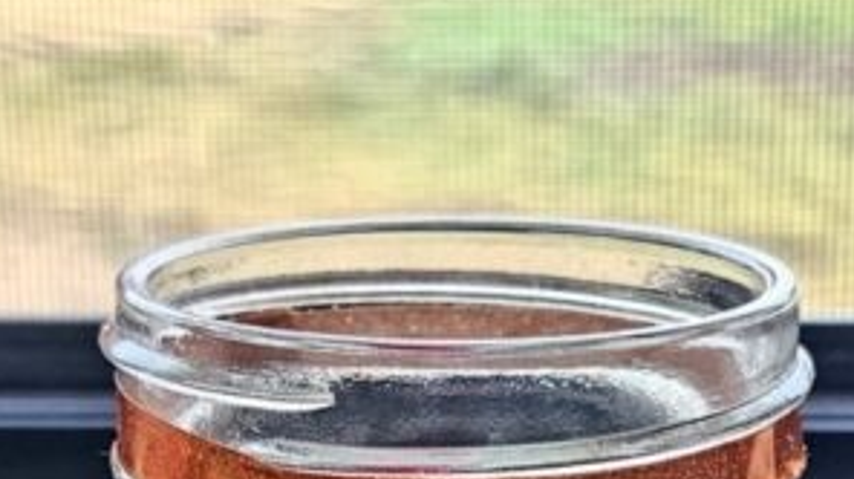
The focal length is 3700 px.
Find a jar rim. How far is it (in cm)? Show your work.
Position in the image: (460, 382)
Endpoints: (119, 376), (806, 382)
Size in the image = √((806 - 119)² + (382 - 376)²) = 687 px
Real size ≈ 6.6 cm
Distance = focal length × real size / size in the image = 3700 × 6.6 / 687 = 35.5 cm
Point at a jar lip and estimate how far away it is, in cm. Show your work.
Position in the image: (439, 226)
Endpoints: (122, 289), (791, 278)
Size in the image = √((791 - 122)² + (289 - 278)²) = 669 px
Real size ≈ 6.7 cm
Distance = focal length × real size / size in the image = 3700 × 6.7 / 669 = 37.1 cm
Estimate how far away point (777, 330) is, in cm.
36.0
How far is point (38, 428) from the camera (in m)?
0.53
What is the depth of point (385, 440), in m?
0.36
